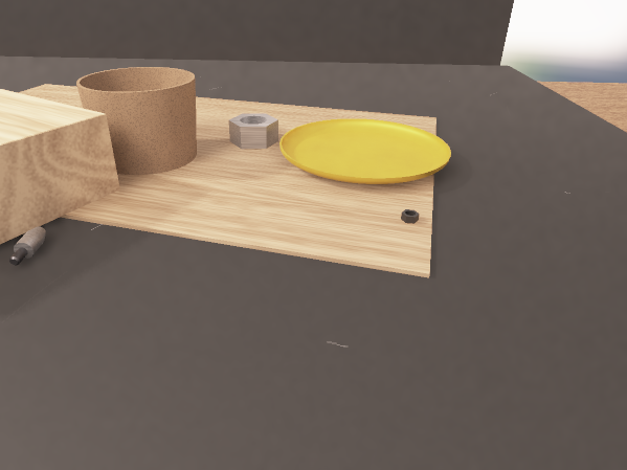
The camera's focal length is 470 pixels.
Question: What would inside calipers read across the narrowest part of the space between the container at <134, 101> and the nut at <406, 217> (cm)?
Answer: 17.9

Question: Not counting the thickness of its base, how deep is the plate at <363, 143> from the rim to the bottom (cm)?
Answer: 0.9

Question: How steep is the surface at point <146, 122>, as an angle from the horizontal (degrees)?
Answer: 86

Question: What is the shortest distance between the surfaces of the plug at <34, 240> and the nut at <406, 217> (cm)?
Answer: 21.8

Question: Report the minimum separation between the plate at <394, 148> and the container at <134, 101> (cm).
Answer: 7.0

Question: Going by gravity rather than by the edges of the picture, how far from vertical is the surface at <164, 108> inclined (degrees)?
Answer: 3

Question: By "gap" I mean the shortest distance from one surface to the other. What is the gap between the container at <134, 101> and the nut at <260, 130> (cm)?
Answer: 3.3

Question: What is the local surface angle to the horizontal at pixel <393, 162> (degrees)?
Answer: 0

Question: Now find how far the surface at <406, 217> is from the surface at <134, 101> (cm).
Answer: 20.4

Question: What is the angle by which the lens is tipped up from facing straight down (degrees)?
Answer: 59

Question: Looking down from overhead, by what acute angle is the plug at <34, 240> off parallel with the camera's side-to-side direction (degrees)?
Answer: 86

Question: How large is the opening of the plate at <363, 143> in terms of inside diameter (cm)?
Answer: 13.8

